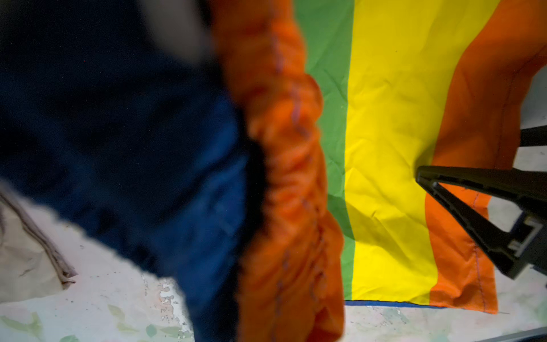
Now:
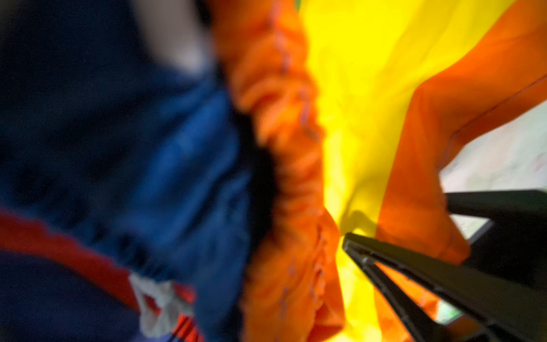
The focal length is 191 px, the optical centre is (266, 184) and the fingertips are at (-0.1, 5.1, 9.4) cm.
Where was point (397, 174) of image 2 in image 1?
[447, 127]
